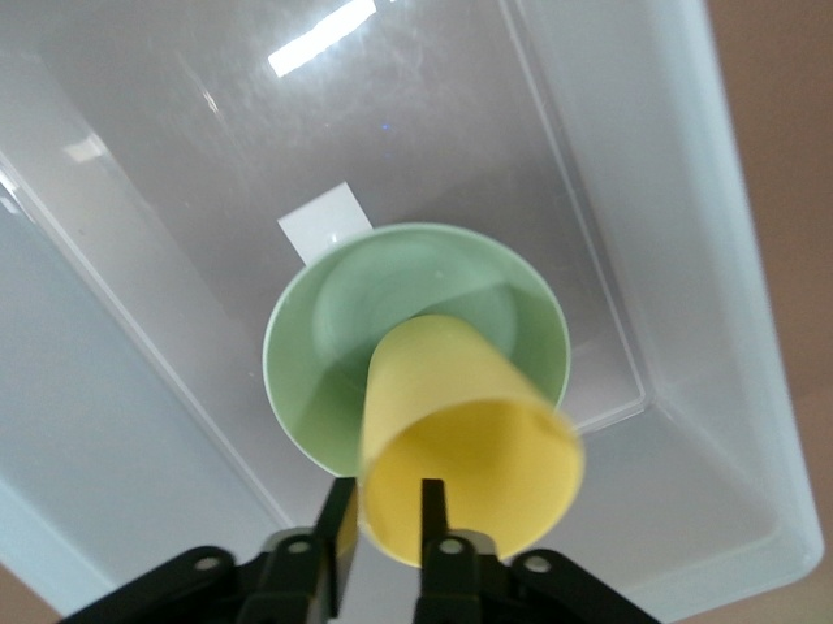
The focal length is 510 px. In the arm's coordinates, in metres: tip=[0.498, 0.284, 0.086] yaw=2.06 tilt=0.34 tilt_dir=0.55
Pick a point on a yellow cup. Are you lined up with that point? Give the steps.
Yellow cup: pixel (456, 416)
Spot straight below the gripper: (388, 508)
Error right in the image ≈ 0.028 m
Error up in the image ≈ -0.006 m, ignoring height (the point only appears above the landing spot because of the viewpoint)
Image right, in the arm's axes = (cos(yaw), sin(yaw)) = (cos(2.06), sin(2.06)) = (-0.470, 0.883)
Image up, in the arm's axes = (-sin(yaw), cos(yaw)) = (-0.883, -0.470)
Move = error right · image right + error up · image up = 0.028 · (-0.470, 0.883) + (-0.006) · (-0.883, -0.470) = (-0.008, 0.028) m
Target = tip + move = (0.498, 0.284) + (-0.008, 0.028) = (0.490, 0.312) m
Length of the move = √((-0.008)² + 0.028²) = 0.029 m
Lined up (within 0.02 m)? 0.029 ≥ 0.02, so no
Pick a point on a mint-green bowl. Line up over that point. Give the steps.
Mint-green bowl: pixel (395, 273)
Spot straight below the gripper: (388, 508)
Error right in the image ≈ 0.002 m
Error up in the image ≈ 0.049 m
Image right, in the arm's axes = (cos(yaw), sin(yaw)) = (cos(2.06), sin(2.06)) = (-0.470, 0.883)
Image up, in the arm's axes = (-sin(yaw), cos(yaw)) = (-0.883, -0.470)
Move = error right · image right + error up · image up = 0.002 · (-0.470, 0.883) + 0.049 · (-0.883, -0.470) = (-0.044, -0.021) m
Target = tip + move = (0.498, 0.284) + (-0.044, -0.021) = (0.454, 0.263) m
Length of the move = √((-0.044)² + (-0.021)²) = 0.049 m
Lined up before moving (within 0.02 m)? 0.049 ≥ 0.02, so no
